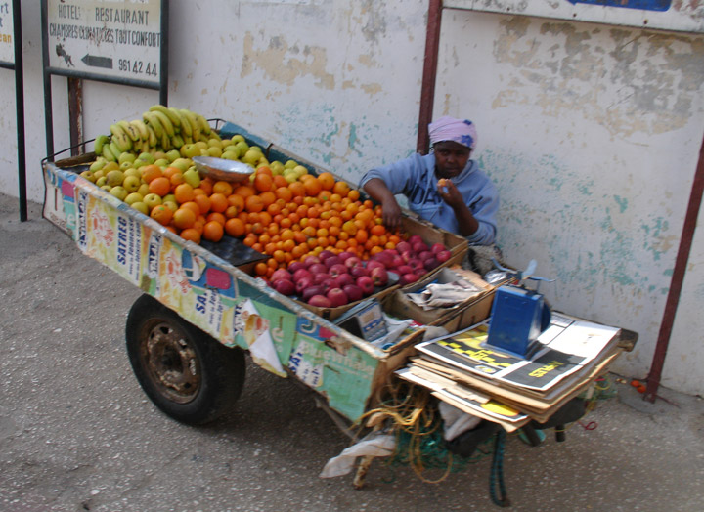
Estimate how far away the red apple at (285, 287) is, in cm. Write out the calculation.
Opposite edges: (272, 287), (295, 287)
True span ≈ 9.5 cm
Apparent span = 295 - 272 = 23 px
Focal length ≈ 630 px
Depth = focal length * true span / apparent span = 630 * 9.5 / 23 = 260.2 cm
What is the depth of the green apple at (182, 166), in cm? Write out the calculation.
Opposite edges: (170, 165), (192, 165)
True span ≈ 11.8 cm
Apparent span = 192 - 170 = 22 px
Depth = focal length * true span / apparent span = 630 * 11.8 / 22 = 337.9 cm
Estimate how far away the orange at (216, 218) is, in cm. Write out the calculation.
Opposite edges: (206, 216), (225, 220)
True span ≈ 9.5 cm
Apparent span = sqrt((225 - 206)^2 + (220 - 216)^2) = 19 px
Depth = focal length * true span / apparent span = 630 * 9.5 / 19 = 315.0 cm
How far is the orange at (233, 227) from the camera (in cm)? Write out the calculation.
Opposite edges: (224, 227), (245, 227)
True span ≈ 10.5 cm
Apparent span = 245 - 224 = 21 px
Depth = focal length * true span / apparent span = 630 * 10.5 / 21 = 315.0 cm
